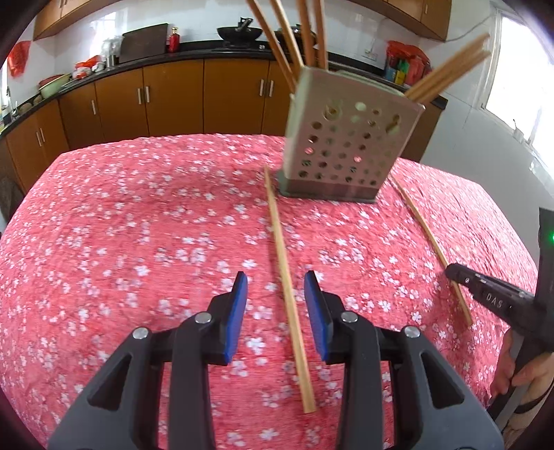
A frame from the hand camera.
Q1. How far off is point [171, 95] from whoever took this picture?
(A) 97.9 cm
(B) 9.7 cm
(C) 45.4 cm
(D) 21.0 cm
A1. (A) 97.9 cm

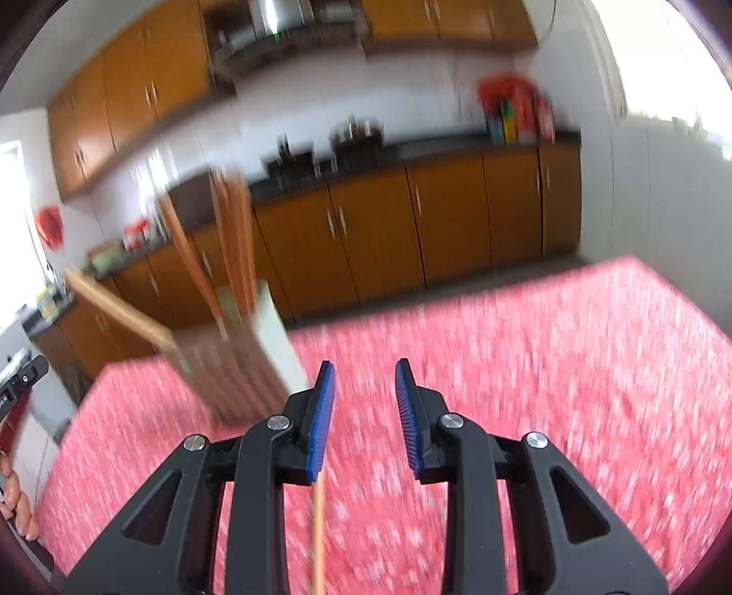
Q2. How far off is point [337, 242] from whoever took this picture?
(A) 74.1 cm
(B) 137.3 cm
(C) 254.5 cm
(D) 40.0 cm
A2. (B) 137.3 cm

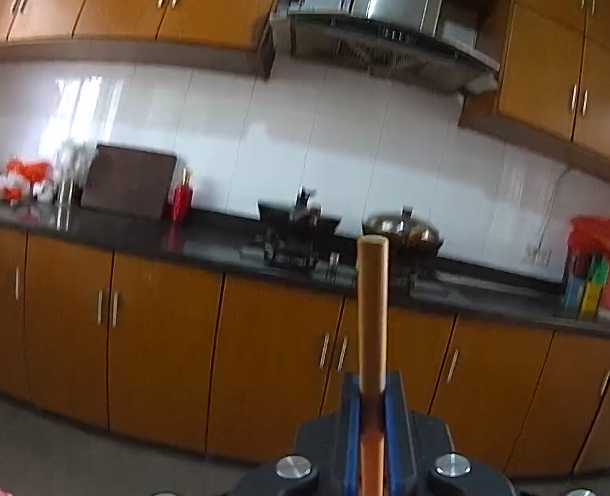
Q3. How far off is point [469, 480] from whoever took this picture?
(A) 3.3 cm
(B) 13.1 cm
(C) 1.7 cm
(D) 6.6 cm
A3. (D) 6.6 cm

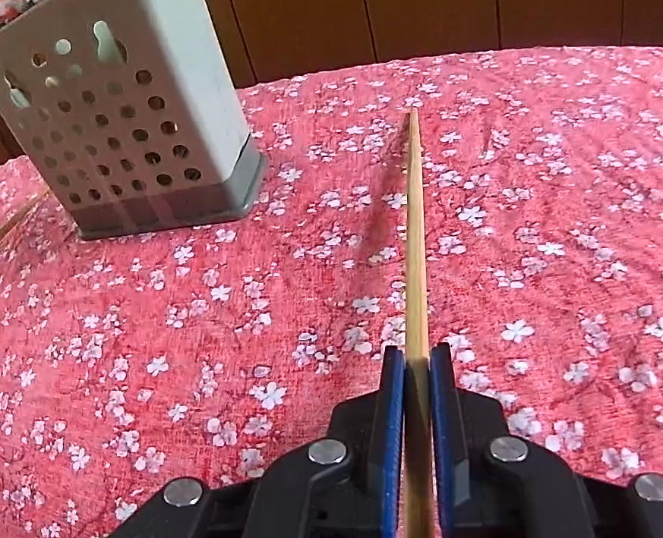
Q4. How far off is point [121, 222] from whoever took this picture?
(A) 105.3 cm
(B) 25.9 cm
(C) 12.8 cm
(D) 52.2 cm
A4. (B) 25.9 cm

